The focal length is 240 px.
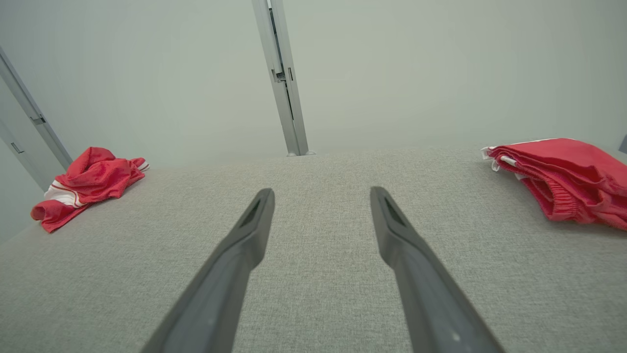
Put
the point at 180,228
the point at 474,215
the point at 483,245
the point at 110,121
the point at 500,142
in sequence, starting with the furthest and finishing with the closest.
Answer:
the point at 110,121
the point at 500,142
the point at 180,228
the point at 474,215
the point at 483,245

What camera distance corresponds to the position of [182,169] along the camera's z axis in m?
0.517

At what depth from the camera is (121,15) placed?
68.4 cm

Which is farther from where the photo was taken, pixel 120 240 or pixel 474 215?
pixel 120 240

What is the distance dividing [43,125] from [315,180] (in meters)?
1.222

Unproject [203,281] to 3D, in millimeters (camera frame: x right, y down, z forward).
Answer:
(-30, 29, 64)

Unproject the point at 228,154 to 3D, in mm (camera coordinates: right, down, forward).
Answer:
(-301, -73, 866)

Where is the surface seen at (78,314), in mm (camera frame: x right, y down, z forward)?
(-239, 143, 232)

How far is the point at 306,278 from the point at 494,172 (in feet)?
0.953

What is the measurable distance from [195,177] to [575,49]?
37.26 inches

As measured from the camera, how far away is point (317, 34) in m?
0.636

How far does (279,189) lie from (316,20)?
0.501 meters

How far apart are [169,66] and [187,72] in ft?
0.201

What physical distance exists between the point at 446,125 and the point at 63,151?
1.480m

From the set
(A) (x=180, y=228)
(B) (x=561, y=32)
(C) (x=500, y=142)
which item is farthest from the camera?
(C) (x=500, y=142)

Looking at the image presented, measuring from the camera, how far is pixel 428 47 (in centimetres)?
61.3

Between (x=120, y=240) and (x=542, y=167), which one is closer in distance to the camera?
(x=542, y=167)

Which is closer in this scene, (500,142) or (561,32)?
(561,32)

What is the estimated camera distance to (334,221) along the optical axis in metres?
0.282

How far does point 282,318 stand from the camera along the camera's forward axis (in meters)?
0.199

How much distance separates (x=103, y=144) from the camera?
3.051 ft

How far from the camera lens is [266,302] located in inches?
8.32

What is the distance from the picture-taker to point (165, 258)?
10.88 inches
